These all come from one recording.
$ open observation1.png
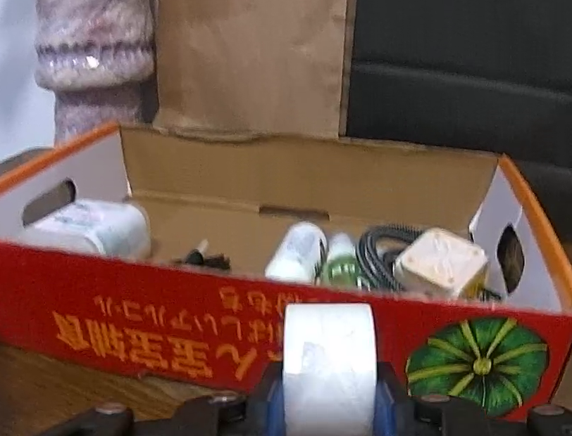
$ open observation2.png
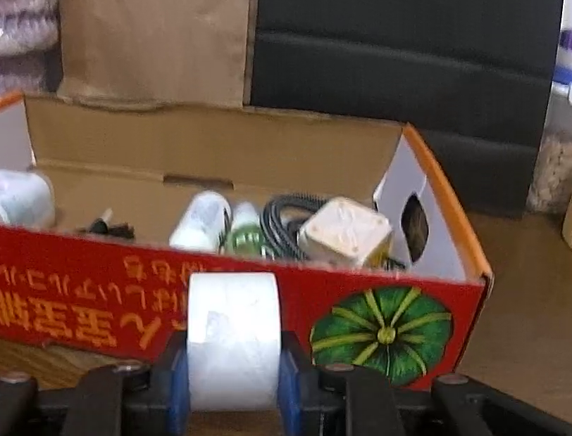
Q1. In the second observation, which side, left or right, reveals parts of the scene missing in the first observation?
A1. right

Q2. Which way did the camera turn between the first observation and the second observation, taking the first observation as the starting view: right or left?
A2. right

